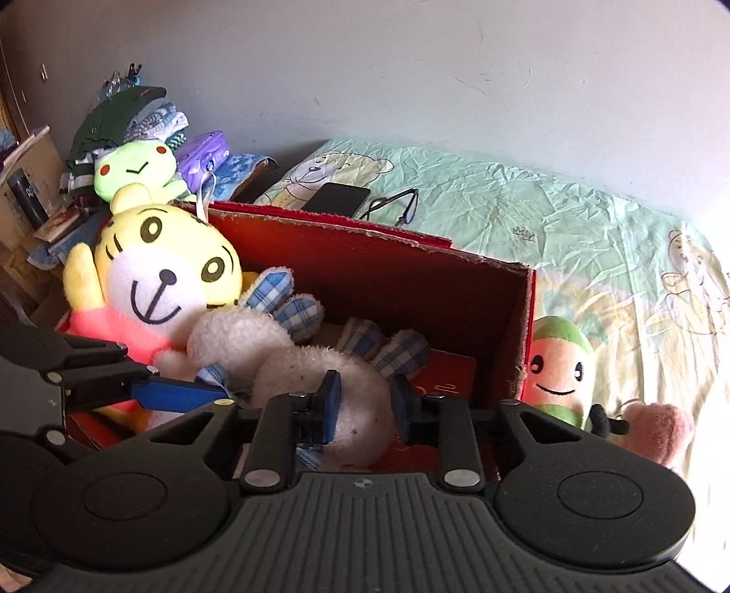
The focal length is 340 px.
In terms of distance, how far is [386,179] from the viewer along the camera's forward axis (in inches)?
19.48

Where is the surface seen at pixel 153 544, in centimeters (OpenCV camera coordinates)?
(-3.3, 3.8, 3.4)

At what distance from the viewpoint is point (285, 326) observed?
0.242 meters

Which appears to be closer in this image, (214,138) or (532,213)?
(532,213)

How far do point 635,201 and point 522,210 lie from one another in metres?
0.259

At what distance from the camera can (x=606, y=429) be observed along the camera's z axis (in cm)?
17.1

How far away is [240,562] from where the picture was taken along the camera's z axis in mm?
34

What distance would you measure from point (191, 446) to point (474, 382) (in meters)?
0.205

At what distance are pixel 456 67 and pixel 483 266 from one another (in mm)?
429

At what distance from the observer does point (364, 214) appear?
0.427 meters

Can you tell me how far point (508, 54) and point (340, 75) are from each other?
297 millimetres

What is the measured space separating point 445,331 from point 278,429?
18.4 cm

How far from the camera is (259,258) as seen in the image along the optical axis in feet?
0.865

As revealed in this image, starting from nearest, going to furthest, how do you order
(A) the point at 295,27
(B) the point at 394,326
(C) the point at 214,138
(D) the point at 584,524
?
(D) the point at 584,524
(B) the point at 394,326
(A) the point at 295,27
(C) the point at 214,138

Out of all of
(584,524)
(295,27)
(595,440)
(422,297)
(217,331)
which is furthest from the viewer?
(295,27)

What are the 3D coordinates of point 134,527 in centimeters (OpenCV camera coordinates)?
(-3.8, 3.8, 3.6)

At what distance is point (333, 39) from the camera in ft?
1.535

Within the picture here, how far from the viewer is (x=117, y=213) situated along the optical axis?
0.195 m

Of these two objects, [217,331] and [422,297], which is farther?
[422,297]

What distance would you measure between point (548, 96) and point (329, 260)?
451mm

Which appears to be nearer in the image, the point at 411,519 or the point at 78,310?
the point at 411,519

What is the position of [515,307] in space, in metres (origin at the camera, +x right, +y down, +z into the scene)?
(0.090, 0.007, 0.191)

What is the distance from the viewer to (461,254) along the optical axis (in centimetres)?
19.4
